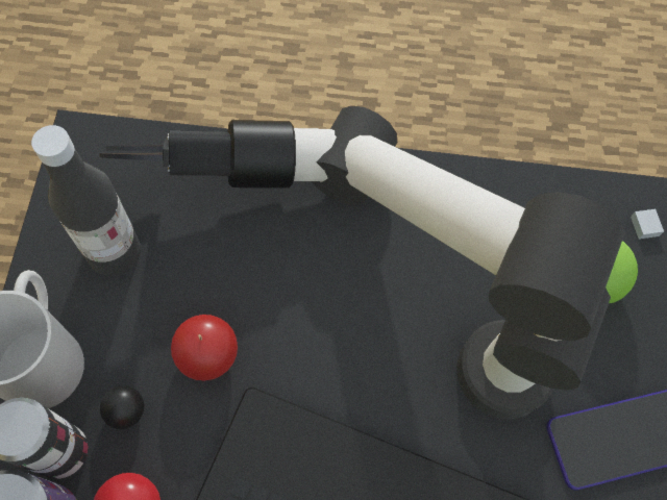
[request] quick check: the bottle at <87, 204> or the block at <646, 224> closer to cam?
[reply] the bottle
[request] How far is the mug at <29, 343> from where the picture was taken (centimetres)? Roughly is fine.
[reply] about 77 centimeters
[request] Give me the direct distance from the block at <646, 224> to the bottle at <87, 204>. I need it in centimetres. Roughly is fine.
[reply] about 62 centimeters
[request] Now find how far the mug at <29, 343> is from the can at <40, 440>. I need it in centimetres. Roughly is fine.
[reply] about 19 centimeters
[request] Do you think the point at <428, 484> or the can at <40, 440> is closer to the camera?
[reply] the can at <40, 440>
